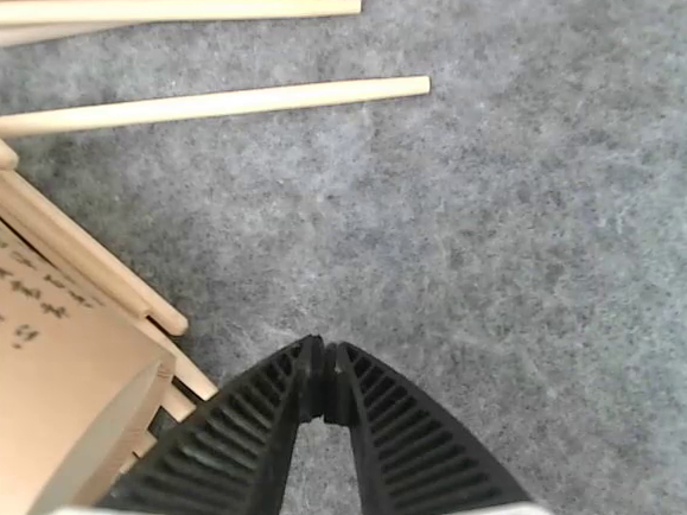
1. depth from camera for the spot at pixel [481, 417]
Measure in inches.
5.2 inches
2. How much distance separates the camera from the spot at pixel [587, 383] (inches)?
5.2 inches
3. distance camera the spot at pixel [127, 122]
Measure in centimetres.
14.9 centimetres
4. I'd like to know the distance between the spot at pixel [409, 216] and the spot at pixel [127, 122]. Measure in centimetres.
8.1 centimetres
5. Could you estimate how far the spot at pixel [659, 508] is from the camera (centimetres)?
12.6 centimetres
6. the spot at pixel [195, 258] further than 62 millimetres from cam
Yes
